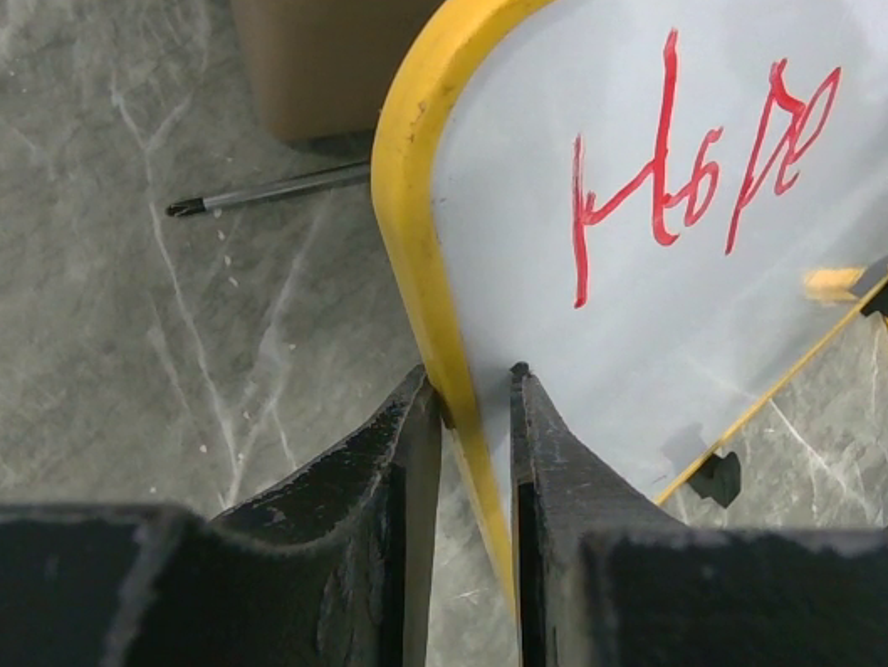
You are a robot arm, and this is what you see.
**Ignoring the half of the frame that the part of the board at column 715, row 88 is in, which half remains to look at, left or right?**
left

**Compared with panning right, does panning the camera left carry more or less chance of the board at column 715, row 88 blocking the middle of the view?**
less

